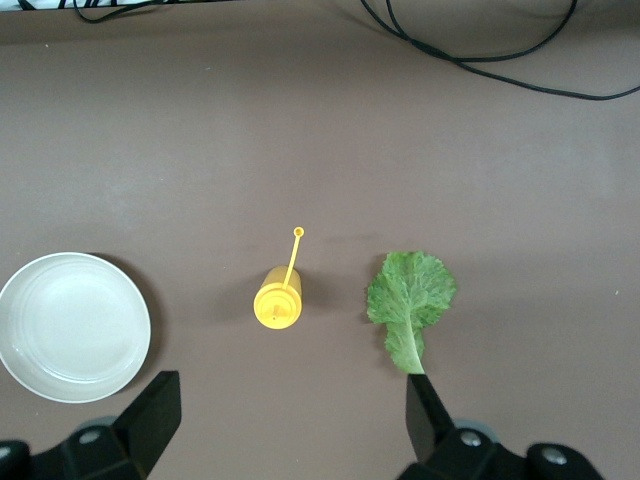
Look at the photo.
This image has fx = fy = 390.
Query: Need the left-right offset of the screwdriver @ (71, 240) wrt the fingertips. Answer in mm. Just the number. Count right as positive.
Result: not found
Query: Locate the green lettuce leaf and estimate the distance from the camera (mm).
Result: (410, 295), 513 millimeters
